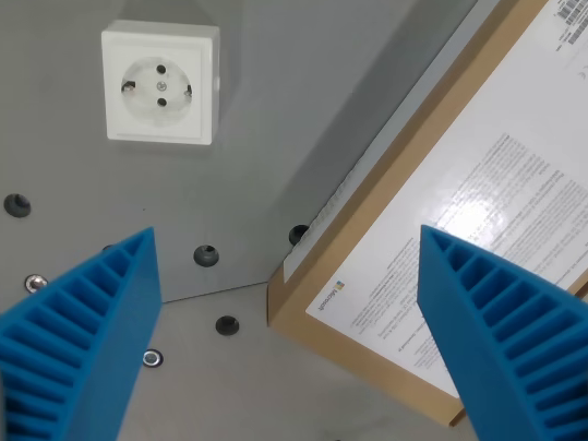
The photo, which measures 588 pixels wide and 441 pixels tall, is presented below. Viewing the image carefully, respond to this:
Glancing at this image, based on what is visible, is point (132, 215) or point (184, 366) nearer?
point (132, 215)

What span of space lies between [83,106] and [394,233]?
21.5 cm

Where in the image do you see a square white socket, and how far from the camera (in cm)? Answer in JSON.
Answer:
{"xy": [159, 83], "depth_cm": 39.5}

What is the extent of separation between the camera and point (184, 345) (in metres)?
0.51

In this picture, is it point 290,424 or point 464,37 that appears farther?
point 290,424

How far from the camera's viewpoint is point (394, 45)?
1.381 feet

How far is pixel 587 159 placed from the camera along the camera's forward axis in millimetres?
389

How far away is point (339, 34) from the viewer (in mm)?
417

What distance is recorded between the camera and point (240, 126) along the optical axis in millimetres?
439

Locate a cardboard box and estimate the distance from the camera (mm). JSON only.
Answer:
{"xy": [370, 200], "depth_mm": 398}

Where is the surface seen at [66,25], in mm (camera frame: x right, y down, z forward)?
(-140, -119, 410)

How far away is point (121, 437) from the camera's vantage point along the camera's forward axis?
0.54 meters

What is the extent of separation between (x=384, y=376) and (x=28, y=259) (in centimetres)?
26.5

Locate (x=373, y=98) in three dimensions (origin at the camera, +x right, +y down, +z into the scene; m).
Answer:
(0.052, -0.079, 0.434)

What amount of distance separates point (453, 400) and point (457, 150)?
0.18 meters

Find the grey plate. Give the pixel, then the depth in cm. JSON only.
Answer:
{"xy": [304, 58], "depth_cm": 42.2}

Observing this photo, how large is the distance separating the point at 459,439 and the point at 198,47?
38.3 cm

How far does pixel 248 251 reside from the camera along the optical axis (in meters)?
0.47

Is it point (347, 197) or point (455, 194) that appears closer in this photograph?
point (455, 194)

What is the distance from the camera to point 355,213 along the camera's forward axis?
0.40 meters
